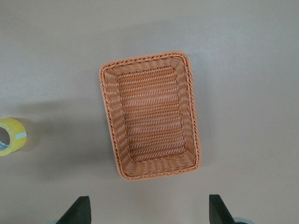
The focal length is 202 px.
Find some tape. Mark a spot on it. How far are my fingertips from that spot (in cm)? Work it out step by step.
Where the fingertips would meet: pixel (150, 198), depth ≈ 16.4 cm
Tape: pixel (9, 135), depth ≈ 63.3 cm
Ahead = object depth − fingertip depth = 63.3 − 16.4 = 46.9 cm
Right of the fingertips ≈ -48.0 cm
Down from the fingertips ≈ -2.7 cm
Distance = √(ahead² + right² + down²) = √(46.9² + (-48.0)² + (-2.7)²) = 67.2 cm
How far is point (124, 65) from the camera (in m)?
0.534
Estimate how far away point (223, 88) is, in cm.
59.1
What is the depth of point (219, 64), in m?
0.576
